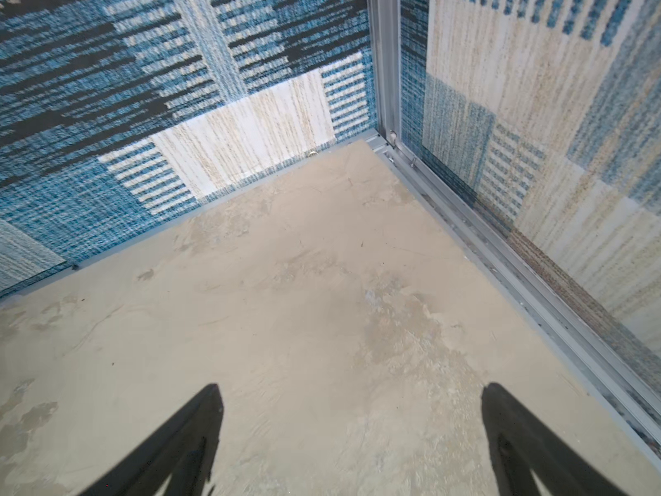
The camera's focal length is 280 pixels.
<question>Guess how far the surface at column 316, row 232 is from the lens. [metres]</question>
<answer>approximately 0.39 metres</answer>
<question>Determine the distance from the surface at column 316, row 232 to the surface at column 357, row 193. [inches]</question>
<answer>approximately 3 inches</answer>
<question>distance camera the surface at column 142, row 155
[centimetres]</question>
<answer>approximately 42 centimetres</answer>
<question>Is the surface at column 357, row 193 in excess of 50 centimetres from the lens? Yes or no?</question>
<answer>no</answer>
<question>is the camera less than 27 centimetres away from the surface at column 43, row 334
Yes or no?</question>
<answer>no</answer>
